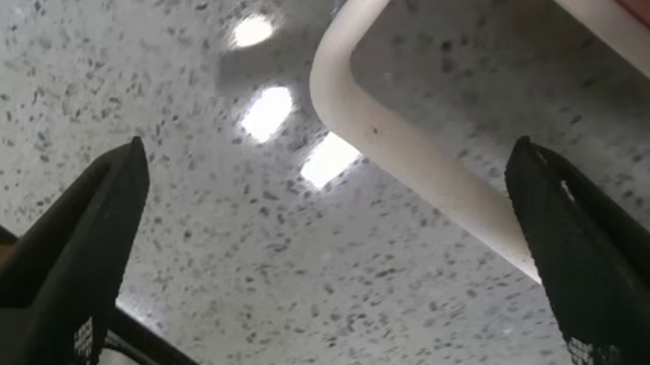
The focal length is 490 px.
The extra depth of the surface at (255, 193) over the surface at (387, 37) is 0.031 m.
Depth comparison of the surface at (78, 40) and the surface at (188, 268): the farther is the surface at (188, 268).
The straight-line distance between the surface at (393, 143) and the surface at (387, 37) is 0.031 m.
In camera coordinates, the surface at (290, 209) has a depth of 0.172 m.
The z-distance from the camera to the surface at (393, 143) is 0.150 m.
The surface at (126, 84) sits 0.157 m from the camera.
